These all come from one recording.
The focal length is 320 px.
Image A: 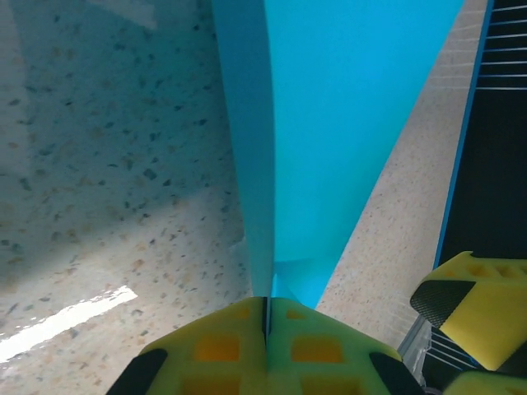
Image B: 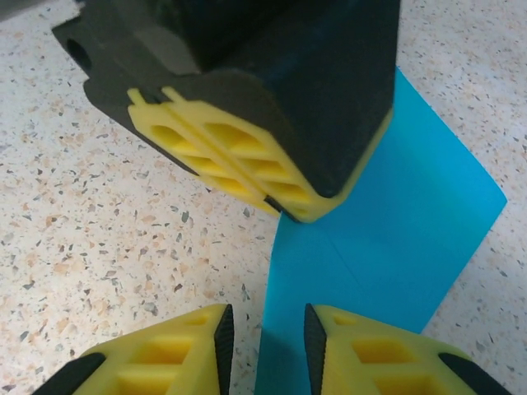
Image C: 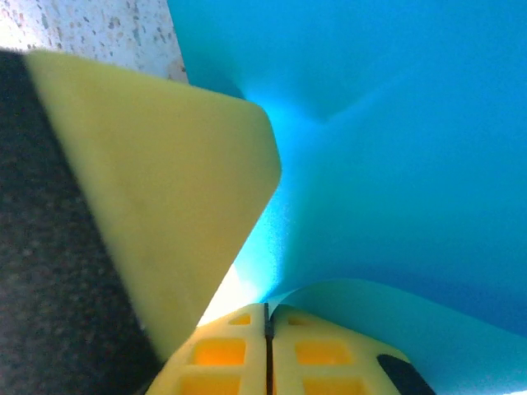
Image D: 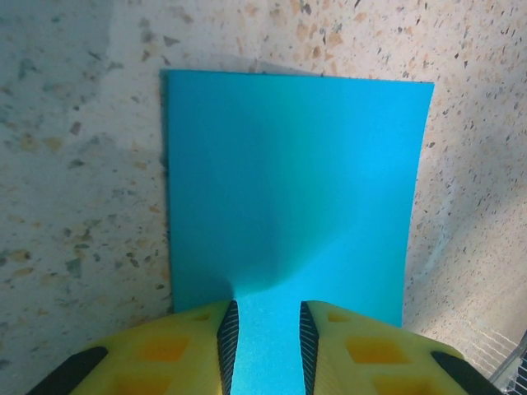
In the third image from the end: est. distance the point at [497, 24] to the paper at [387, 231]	209 millimeters
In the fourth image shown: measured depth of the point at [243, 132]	72 millimeters
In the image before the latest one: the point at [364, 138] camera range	63 millimeters
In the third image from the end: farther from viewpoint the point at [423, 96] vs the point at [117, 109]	the point at [423, 96]
